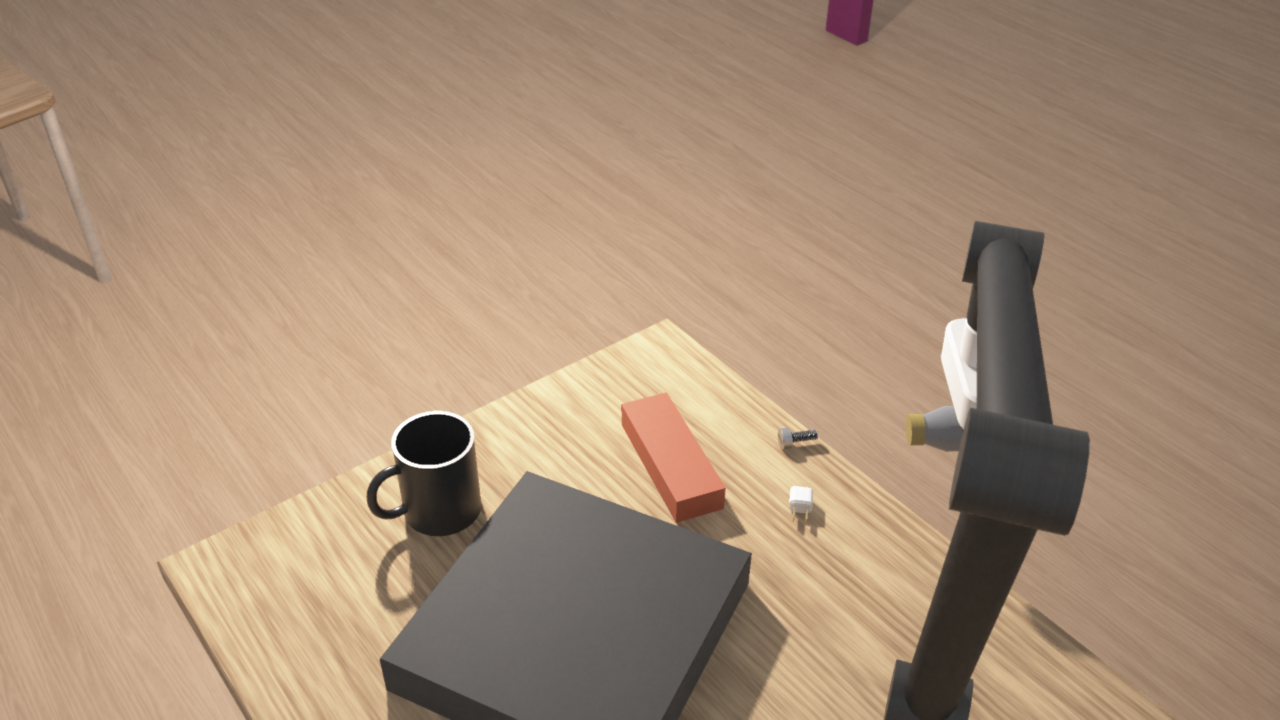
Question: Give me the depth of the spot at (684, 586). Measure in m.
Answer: 1.06 metres

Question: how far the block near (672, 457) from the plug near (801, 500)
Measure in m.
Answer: 0.14 metres

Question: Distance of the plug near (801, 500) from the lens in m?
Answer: 1.18 metres

